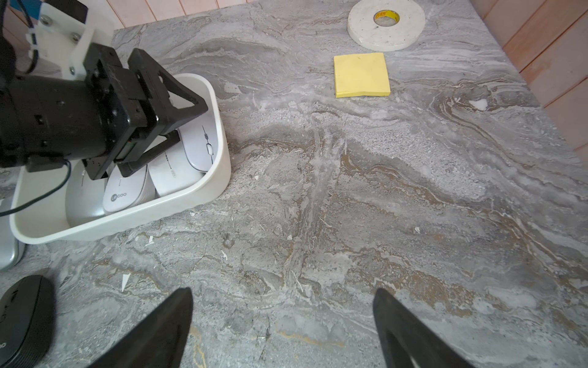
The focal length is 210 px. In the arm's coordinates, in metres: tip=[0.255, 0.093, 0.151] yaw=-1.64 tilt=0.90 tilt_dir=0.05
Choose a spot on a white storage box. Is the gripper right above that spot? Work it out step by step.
White storage box: pixel (39, 225)
Going straight down, the gripper lands at: (302, 289)
Offset right in the image ≈ -0.301 m
Offset up in the image ≈ 0.060 m
Image right, in the arm's axes = (cos(yaw), sin(yaw)) = (cos(-1.64), sin(-1.64)) = (-0.069, -0.998)
Image up, in the arm's axes = (-sin(yaw), cos(yaw)) = (0.998, -0.069)
Move = offset right * image right + offset up * image up = -0.301 * (-0.069, -0.998) + 0.060 * (0.998, -0.069) = (0.081, 0.296) m
Target = tip + move = (0.255, 0.093) + (0.081, 0.296) = (0.336, 0.389) m
Distance to move = sqrt(0.081^2 + 0.296^2) = 0.307 m
Lined up (within 0.02 m)? 0.307 >= 0.02, so no
